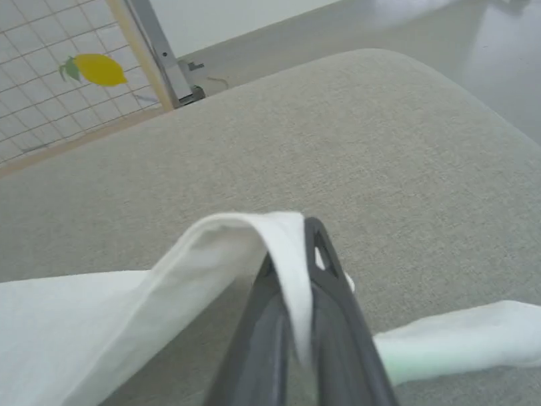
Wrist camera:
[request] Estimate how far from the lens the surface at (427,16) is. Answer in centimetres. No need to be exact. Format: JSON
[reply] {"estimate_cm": 105}
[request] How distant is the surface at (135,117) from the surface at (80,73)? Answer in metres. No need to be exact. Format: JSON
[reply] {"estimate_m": 0.15}
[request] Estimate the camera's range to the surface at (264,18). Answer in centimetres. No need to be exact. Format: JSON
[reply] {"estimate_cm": 91}
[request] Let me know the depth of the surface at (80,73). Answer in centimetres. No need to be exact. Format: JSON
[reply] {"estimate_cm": 70}
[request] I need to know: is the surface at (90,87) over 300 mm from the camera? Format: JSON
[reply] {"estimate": true}
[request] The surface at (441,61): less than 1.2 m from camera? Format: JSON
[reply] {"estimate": true}
